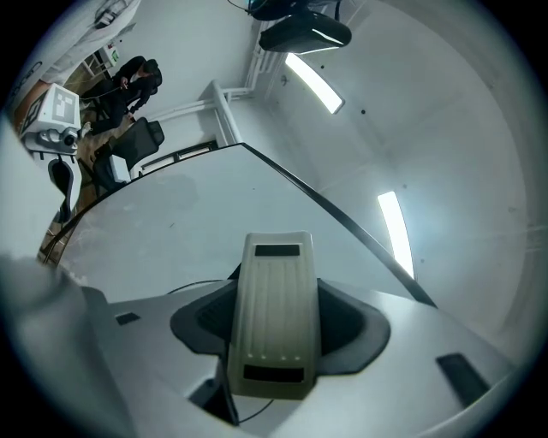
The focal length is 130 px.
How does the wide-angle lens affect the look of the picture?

The view is strongly curved, with dark, rounded corners.

What is the distance between the camera and the point at (274,312), in meters?

approximately 0.07 m

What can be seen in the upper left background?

a person in dark clothes, a black chair, white equipment

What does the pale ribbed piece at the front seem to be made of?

plastic

